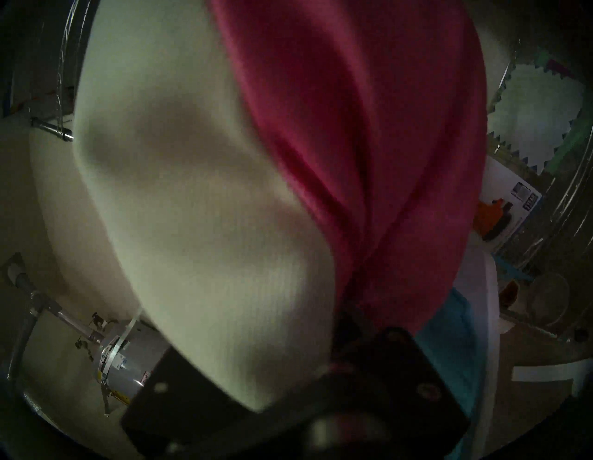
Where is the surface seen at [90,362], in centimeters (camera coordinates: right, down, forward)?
(-181.6, 118.8, 157.0)

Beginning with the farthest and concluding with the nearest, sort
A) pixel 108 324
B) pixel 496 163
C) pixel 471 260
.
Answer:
pixel 108 324 → pixel 496 163 → pixel 471 260

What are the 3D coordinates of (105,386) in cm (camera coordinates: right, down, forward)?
(-143.6, 120.0, 132.9)

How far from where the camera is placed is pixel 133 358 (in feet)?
4.739

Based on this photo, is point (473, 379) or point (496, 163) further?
point (496, 163)

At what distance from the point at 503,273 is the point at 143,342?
7.115 ft

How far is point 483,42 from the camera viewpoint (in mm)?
534

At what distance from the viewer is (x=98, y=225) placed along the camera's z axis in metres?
1.387

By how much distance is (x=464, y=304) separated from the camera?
8.35 inches

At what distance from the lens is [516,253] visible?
1.316ft

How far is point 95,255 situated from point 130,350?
788 millimetres

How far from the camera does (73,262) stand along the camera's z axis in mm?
1727

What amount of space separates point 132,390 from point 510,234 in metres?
2.197

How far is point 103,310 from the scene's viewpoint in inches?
76.13

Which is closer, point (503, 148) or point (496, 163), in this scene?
point (496, 163)

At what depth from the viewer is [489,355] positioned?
190 millimetres

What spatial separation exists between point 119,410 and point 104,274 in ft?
3.908

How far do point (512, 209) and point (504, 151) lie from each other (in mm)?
164

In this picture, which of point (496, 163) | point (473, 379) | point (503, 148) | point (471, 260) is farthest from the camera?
point (503, 148)

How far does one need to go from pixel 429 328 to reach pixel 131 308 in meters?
2.270

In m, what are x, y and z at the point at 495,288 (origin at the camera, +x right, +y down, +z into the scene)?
(0.242, 0.072, 0.235)

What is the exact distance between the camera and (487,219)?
1.272ft

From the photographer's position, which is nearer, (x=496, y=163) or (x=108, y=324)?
(x=496, y=163)
